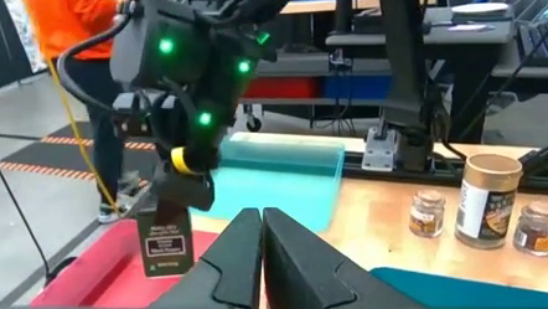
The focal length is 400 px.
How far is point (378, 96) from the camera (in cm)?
229.8
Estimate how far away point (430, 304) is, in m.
0.40
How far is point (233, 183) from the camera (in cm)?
74.2
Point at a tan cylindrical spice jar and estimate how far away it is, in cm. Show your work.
Location: (492, 170)
Edges: (475, 246), (497, 155)
Size in pixels = √((497 − 475)² + (246 − 155)²) = 94 px
Real size ≈ 11.8 cm
Depth = focal length × real size ÷ size in pixels = 400 × 11.8 ÷ 94 = 50.2 cm
